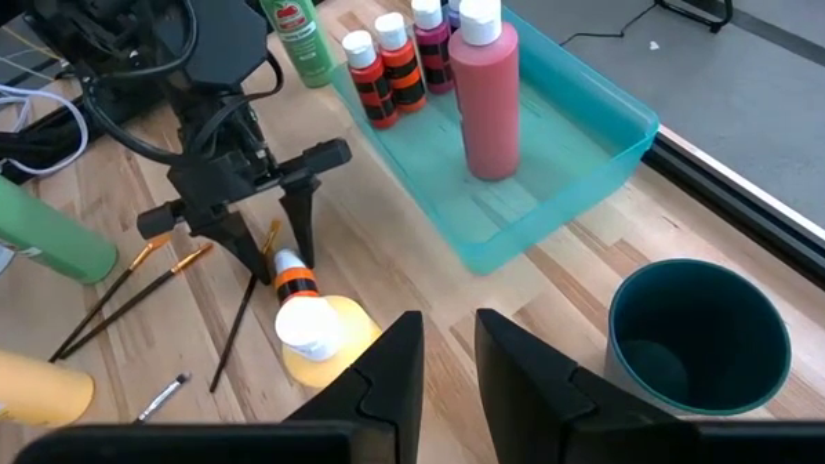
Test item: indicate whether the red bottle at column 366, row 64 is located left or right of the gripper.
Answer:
Left
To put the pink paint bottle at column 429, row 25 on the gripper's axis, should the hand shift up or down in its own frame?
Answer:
Up
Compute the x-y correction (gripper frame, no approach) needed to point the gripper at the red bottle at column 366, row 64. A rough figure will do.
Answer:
6 cm to the left; 7 cm up
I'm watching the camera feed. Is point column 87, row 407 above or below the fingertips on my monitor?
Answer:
Below
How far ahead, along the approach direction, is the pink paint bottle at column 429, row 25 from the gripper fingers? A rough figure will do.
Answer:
37 cm
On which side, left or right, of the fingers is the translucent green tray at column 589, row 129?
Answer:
Right
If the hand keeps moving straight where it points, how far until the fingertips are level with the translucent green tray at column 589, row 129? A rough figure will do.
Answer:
33 cm
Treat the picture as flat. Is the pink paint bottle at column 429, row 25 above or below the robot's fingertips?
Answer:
Above
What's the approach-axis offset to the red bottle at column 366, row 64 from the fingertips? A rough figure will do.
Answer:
35 cm
